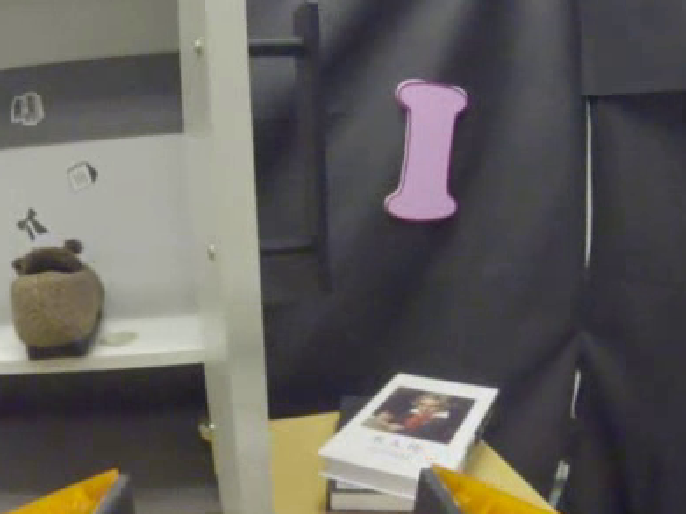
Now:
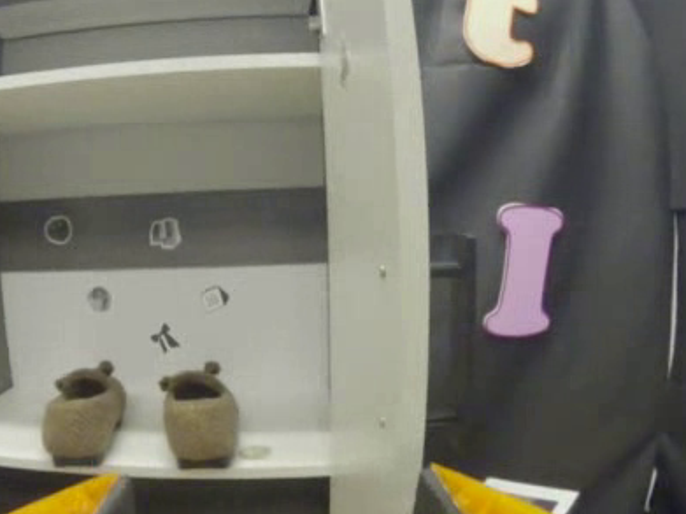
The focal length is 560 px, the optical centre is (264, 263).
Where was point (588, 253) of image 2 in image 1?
[496, 136]
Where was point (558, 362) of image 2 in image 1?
[468, 249]
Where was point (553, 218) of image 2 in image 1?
[456, 97]
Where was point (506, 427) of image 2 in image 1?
[415, 318]
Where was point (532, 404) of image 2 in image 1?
[441, 294]
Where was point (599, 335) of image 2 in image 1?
[509, 222]
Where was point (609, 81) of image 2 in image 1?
out of view
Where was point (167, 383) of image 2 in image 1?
[19, 264]
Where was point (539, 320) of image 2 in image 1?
[445, 204]
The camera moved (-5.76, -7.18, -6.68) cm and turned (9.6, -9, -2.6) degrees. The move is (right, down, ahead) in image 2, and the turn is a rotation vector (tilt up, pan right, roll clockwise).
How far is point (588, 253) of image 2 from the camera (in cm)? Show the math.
In image 1: (496, 136)
Lens distortion: too large to triangulate
Estimated depth ≈ 105.5 cm
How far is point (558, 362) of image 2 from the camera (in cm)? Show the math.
In image 1: (468, 249)
Lens distortion: too large to triangulate
Estimated depth ≈ 106.0 cm
